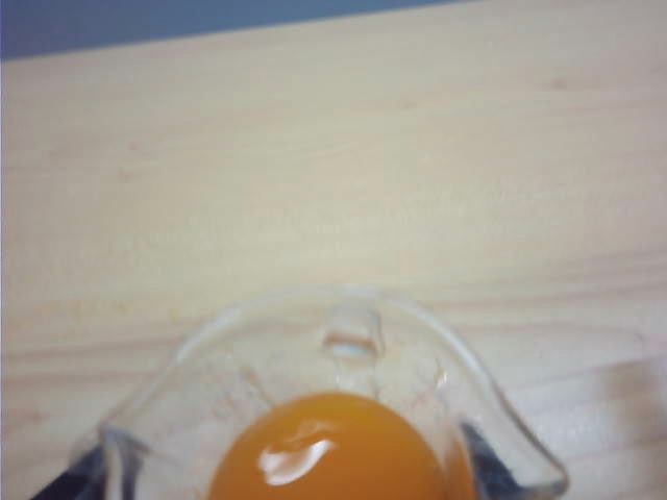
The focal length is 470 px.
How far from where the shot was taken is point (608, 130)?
24.7cm

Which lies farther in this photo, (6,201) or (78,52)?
(78,52)

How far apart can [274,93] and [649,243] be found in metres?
0.234

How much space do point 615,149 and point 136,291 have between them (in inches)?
8.98

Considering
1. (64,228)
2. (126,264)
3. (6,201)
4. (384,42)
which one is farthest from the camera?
(384,42)

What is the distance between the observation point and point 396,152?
0.810 ft

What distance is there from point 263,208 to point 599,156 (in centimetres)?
16.3

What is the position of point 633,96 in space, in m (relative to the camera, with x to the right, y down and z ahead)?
(0.168, -0.087, 0.273)

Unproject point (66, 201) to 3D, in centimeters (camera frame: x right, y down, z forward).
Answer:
(-13.6, -2.3, 23.7)

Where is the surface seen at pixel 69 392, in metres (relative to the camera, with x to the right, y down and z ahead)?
(-0.086, 0.046, 0.152)

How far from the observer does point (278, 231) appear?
205mm

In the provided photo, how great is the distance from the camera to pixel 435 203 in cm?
21.1

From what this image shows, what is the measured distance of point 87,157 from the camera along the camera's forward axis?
0.883 feet

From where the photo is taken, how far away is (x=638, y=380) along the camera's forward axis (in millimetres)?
139

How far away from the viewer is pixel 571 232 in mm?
189

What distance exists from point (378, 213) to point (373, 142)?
0.210 feet

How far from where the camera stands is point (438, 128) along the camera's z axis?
263mm

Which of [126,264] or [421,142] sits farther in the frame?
[421,142]

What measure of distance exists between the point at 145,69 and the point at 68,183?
0.161 metres

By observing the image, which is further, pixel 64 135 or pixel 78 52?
pixel 78 52

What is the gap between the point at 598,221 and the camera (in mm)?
194

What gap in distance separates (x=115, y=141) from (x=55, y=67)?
0.172m

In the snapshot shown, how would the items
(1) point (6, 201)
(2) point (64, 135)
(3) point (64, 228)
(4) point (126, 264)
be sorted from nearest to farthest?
(4) point (126, 264), (3) point (64, 228), (1) point (6, 201), (2) point (64, 135)
